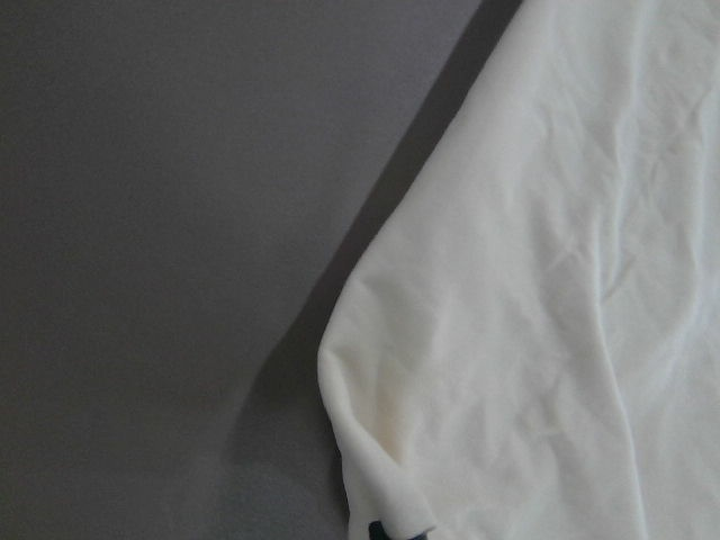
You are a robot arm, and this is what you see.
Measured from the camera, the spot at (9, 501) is 13.7 cm away.
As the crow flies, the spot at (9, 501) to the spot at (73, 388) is 3.3 cm.
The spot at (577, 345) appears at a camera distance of 19.5 cm.
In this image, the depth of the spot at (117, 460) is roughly 14.6 cm.
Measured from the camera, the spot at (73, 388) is 14.1 cm away.
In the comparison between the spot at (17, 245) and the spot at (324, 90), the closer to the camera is the spot at (17, 245).
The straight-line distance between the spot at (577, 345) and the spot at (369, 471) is 9.6 cm.
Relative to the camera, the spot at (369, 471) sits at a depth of 14.7 cm.
